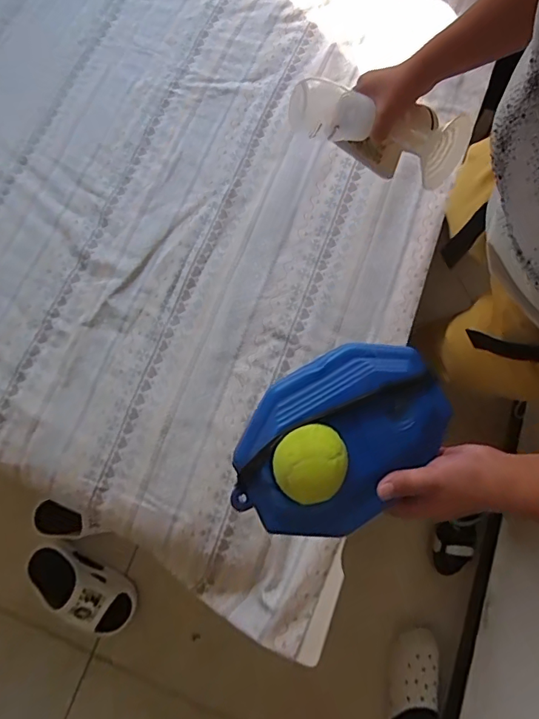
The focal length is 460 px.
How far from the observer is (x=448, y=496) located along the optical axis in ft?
1.406

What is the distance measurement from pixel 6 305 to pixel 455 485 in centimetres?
88.6

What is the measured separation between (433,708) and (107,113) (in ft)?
4.729

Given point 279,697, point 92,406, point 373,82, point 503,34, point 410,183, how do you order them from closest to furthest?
point 503,34 → point 373,82 → point 410,183 → point 92,406 → point 279,697

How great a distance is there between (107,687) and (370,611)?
631 millimetres

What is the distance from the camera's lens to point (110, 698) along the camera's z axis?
1.356 m

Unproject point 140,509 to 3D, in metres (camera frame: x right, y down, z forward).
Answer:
(-0.197, 0.216, 0.875)

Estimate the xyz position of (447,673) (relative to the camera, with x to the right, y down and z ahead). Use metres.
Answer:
(0.409, 0.645, 1.197)

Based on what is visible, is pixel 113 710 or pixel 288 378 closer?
pixel 288 378

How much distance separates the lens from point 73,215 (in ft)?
3.051

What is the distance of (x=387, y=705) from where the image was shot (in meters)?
1.227

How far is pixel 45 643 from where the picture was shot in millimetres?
1394

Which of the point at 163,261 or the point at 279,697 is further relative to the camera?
the point at 279,697

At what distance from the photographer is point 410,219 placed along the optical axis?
81.5cm

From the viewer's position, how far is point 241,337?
2.799 feet

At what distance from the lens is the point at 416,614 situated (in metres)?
1.231

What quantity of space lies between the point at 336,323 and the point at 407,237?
21.4 cm

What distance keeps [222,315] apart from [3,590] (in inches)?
40.52

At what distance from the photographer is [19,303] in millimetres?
941

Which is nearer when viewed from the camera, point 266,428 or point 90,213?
point 266,428

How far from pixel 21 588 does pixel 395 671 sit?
926 mm

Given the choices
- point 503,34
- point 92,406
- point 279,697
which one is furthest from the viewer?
point 279,697

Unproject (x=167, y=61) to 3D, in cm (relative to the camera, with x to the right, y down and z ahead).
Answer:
(-23.2, -68.0, 93.0)
